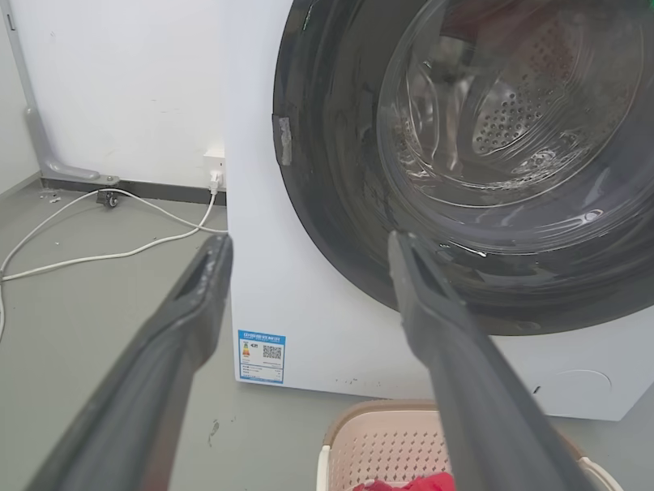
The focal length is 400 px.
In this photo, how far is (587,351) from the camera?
1.794 ft

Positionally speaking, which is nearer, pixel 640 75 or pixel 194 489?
pixel 640 75

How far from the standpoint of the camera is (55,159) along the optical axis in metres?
1.101

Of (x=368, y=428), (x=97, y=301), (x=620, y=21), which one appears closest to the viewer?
(x=620, y=21)

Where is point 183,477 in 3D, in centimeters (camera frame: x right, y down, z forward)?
(-19.3, 31.2, 54.6)

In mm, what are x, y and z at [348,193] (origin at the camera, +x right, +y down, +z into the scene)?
(22, -54, 408)

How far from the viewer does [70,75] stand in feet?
3.163

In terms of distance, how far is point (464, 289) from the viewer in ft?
1.486

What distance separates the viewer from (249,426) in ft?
2.032

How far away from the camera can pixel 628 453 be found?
617 mm

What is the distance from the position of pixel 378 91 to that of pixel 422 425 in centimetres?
39.8

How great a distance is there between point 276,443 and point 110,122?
917 mm

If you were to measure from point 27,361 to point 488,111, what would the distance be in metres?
0.815

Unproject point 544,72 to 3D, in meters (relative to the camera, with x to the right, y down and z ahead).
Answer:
(0.218, -0.173, 0.388)

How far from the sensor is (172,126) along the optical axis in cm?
104.1

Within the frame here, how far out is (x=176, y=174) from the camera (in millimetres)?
1130

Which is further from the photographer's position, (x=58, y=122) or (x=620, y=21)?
(x=58, y=122)

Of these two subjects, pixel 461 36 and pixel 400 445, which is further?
pixel 400 445

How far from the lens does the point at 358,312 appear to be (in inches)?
20.93

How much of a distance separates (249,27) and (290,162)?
126 mm

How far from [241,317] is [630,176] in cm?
48.9

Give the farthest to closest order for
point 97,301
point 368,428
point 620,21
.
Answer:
point 97,301 > point 368,428 > point 620,21
